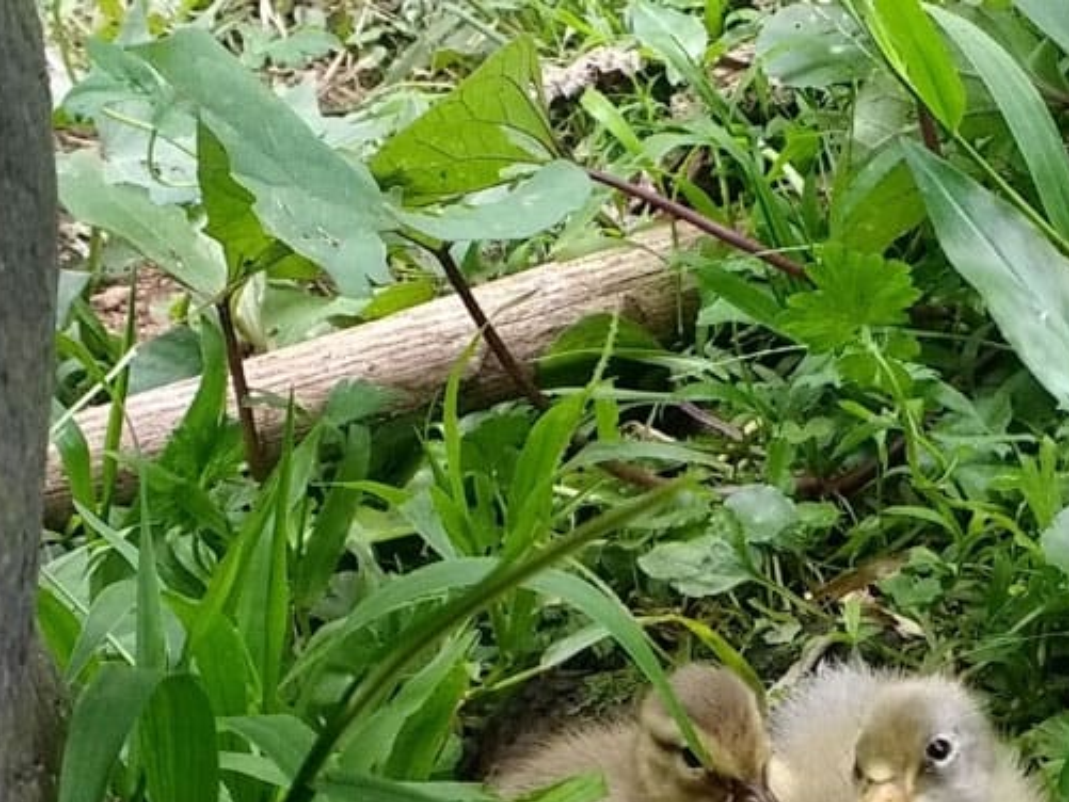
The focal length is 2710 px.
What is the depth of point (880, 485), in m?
1.159
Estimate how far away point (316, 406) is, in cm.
119.6
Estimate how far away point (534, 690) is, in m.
1.067
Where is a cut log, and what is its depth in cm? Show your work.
Location: (415, 348)
Endpoints: (50, 463), (677, 271)
Apparent size = √((677 − 50)² + (463 − 271)²) = 656 px
True size ≈ 29.8 cm
Depth = focal length × true size ÷ apparent size = 2710 × 29.8 ÷ 656 = 123.1 cm
